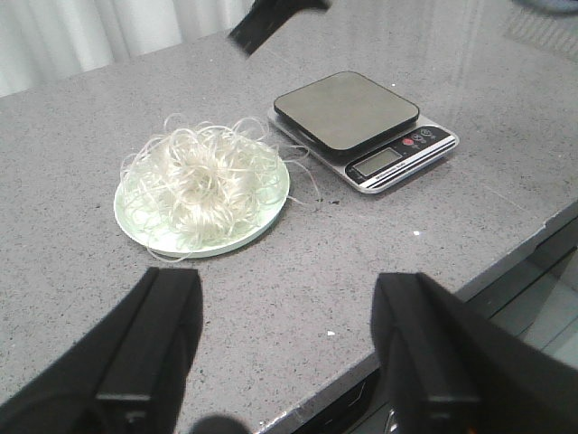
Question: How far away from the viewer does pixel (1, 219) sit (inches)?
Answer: Looks like 18.9 in.

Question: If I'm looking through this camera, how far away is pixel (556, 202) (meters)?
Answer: Approximately 0.453 m.

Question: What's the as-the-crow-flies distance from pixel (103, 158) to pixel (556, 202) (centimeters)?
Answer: Somewhere around 51.4 cm.

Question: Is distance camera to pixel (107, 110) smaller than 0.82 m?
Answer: yes

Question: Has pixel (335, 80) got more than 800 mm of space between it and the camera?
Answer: no

